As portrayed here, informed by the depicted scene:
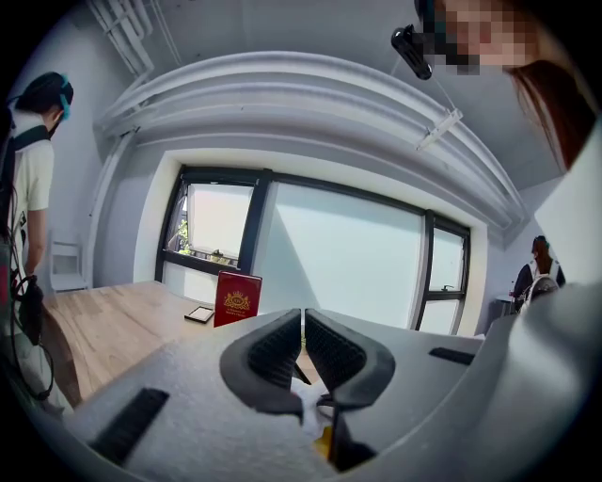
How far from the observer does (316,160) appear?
0.89 metres

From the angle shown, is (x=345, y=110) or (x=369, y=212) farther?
(x=369, y=212)

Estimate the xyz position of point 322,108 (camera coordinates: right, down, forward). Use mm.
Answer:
(122, -770, 649)

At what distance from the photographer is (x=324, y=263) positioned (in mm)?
1143

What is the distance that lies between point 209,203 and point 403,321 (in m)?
2.27

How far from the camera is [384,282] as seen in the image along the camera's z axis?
1.15m

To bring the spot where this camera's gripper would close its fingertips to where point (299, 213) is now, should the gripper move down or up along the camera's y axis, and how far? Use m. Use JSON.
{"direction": "up", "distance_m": 0.280}

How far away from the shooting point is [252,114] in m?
0.77

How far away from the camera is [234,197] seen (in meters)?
1.25

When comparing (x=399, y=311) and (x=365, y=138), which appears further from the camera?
(x=399, y=311)

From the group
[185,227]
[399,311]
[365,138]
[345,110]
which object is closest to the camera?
[345,110]

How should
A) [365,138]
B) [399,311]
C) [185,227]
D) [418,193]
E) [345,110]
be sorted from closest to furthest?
[345,110] → [365,138] → [418,193] → [399,311] → [185,227]

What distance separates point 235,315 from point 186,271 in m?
0.96

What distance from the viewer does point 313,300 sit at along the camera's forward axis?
1109mm

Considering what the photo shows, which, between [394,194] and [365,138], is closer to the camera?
[365,138]

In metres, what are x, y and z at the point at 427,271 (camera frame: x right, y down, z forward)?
(1.231, 0.306, 1.099)

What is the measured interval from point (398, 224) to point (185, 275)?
204.3cm

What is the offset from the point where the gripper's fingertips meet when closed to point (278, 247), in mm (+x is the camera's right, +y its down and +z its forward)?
(-189, 2, 1027)

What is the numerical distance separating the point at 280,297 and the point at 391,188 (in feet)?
4.16

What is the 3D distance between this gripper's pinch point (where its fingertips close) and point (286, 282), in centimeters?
105.1

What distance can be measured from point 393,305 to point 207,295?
1.70 meters

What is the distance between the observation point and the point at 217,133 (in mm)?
868

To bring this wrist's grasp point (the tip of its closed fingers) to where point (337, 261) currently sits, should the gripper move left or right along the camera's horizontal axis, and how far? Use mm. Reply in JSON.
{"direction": "right", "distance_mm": 290}

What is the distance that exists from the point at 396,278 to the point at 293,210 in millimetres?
1137

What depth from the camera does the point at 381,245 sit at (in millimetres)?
1183

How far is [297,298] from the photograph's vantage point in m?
1.10

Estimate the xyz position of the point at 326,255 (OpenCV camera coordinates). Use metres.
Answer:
(0.211, 0.126, 1.150)
